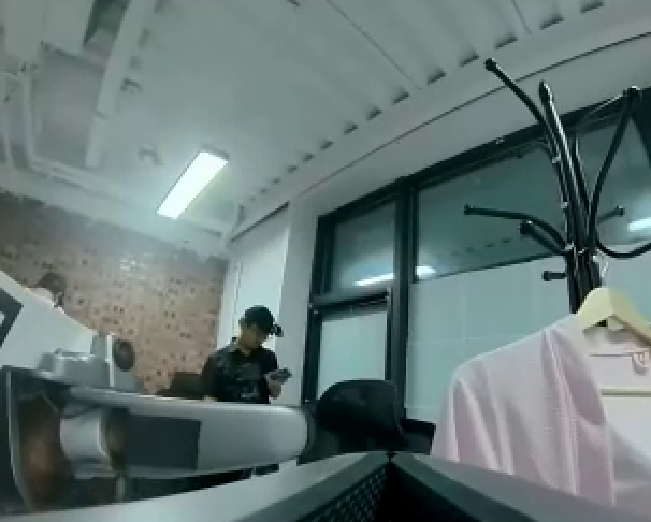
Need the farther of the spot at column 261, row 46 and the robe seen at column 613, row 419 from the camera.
spot at column 261, row 46

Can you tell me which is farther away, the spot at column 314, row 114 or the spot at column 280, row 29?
spot at column 314, row 114

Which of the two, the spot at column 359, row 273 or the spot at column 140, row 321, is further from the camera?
spot at column 140, row 321

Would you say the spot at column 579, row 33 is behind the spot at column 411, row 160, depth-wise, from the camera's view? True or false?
false

